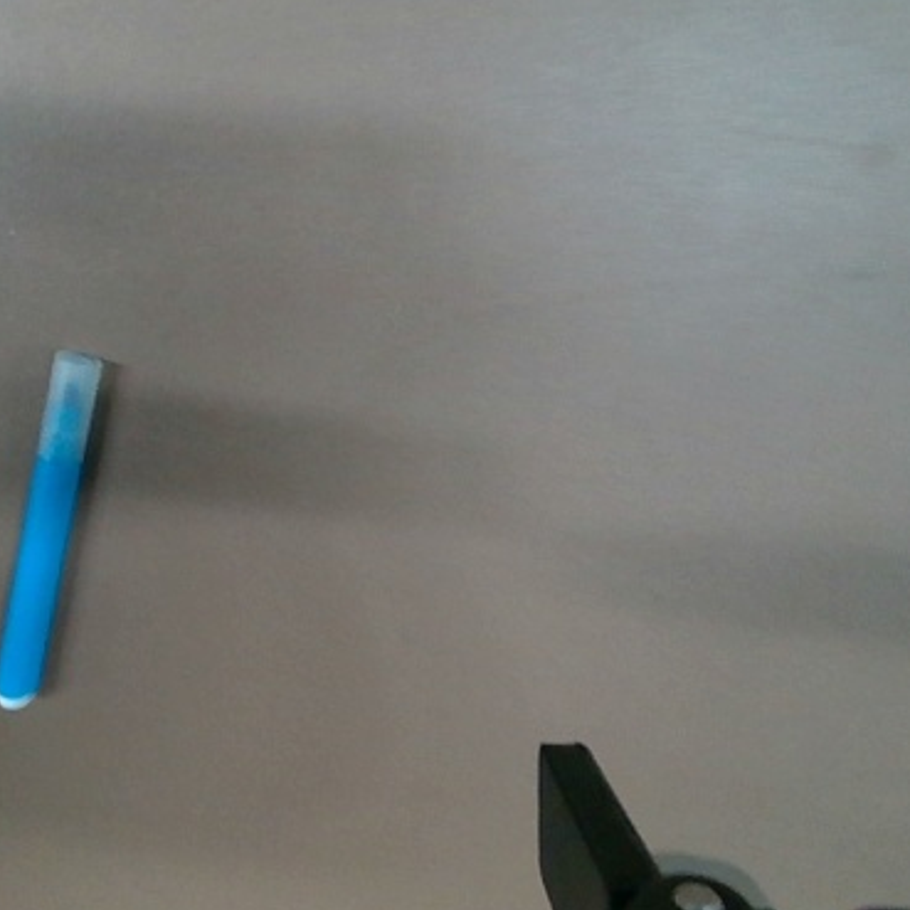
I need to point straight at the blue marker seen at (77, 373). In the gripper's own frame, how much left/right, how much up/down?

67 mm left / 56 mm up

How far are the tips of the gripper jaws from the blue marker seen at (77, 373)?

179 mm

